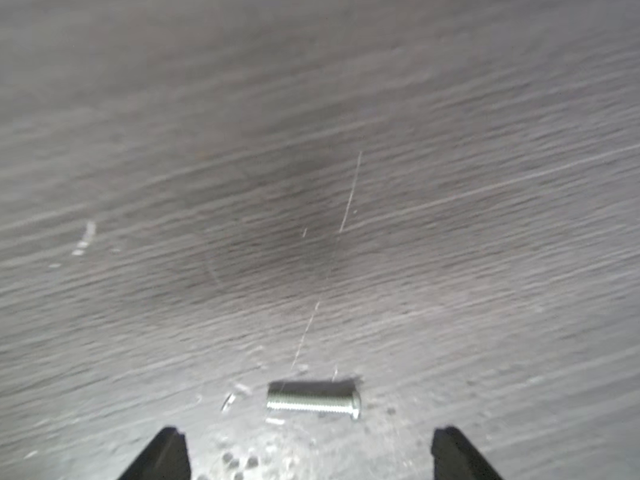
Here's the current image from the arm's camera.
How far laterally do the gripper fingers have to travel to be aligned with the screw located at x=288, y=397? For the screw located at x=288, y=397: 0.012 m to the left.
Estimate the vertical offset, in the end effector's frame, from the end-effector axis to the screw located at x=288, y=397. The gripper's vertical error to the screw located at x=288, y=397, expressed in its own frame, is 0.028 m down.
